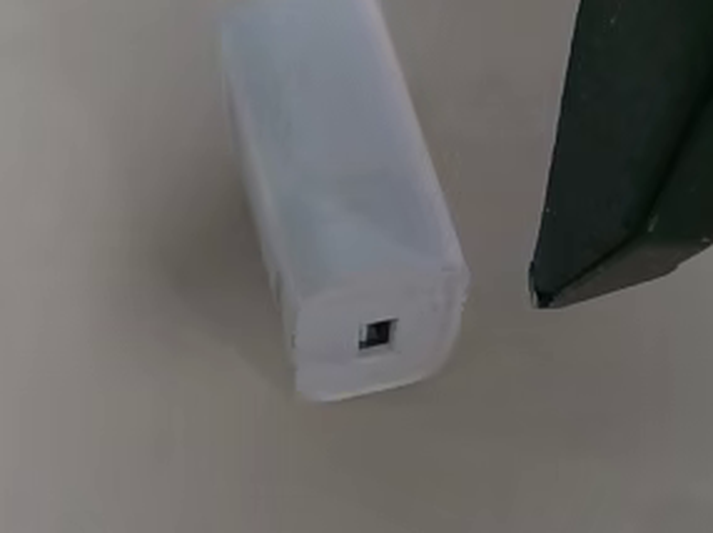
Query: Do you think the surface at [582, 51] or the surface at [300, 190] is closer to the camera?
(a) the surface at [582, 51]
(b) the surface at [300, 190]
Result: (a) the surface at [582, 51]
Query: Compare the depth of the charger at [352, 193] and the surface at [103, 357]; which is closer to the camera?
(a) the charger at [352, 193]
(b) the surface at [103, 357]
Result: (a) the charger at [352, 193]
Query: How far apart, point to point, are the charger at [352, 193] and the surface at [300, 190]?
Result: 0.7 cm
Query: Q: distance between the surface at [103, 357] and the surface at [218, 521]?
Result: 3.1 cm
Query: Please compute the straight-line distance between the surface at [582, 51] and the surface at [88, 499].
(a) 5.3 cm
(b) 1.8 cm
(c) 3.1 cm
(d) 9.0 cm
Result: (d) 9.0 cm
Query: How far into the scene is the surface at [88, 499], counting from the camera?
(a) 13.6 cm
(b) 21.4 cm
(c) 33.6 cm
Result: (a) 13.6 cm
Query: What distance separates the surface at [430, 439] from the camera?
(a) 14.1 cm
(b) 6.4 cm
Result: (a) 14.1 cm
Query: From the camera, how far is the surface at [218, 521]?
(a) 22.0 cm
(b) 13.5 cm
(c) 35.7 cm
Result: (b) 13.5 cm
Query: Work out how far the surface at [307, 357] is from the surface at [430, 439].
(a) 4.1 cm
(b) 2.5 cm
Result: (b) 2.5 cm
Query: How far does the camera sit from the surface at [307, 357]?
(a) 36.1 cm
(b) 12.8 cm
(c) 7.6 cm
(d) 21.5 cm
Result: (b) 12.8 cm
